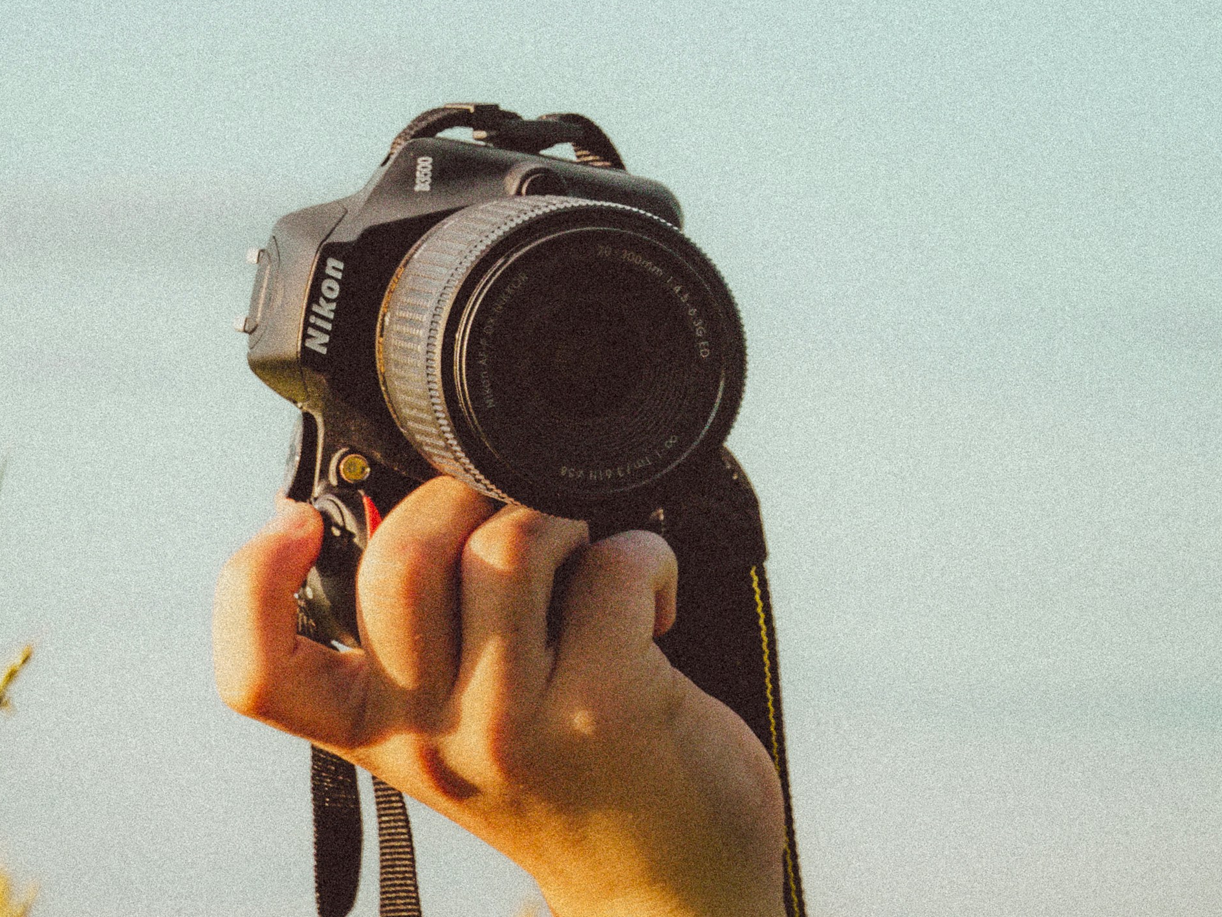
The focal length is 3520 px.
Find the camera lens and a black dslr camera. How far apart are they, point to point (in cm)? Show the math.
Camera lens: at (559, 352), depth ≈ 75.6 cm
Black dslr camera: at (493, 333), depth ≈ 75.1 cm
Difference across the image ≈ 1.5 cm
Depth difference = 75.6 − 75.1 = 0.5 cm
Straight-line distance = √(difference across the image² + depth difference²) = √(1.5² + 0.5²) = 1.6 cm
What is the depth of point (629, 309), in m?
0.762
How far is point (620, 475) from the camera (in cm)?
73.9
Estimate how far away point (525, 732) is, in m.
0.684
